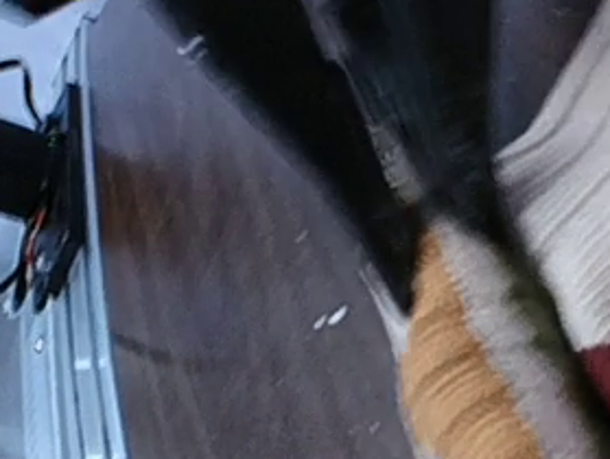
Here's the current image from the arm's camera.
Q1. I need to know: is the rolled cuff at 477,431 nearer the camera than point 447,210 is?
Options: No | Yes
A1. Yes

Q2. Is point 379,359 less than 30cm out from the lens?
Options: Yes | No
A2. Yes

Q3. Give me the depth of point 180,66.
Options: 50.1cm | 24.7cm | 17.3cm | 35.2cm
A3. 35.2cm

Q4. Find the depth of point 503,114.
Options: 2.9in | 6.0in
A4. 6.0in

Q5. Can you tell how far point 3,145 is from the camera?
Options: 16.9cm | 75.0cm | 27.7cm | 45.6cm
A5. 45.6cm

